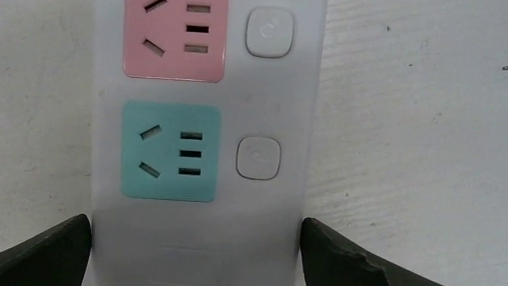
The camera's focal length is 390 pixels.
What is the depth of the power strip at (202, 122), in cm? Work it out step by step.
Actual span: about 7.5 cm
Endpoints: (94, 120), (311, 125)
Span in the image = sqrt((311 - 94)^2 + (125 - 120)^2) = 217 px
Distance from the camera = focal length * actual span / span in the image = 390 * 7.5 / 217 = 13.5 cm
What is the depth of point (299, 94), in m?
0.132
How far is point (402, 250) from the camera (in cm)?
17.4
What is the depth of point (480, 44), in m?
0.155
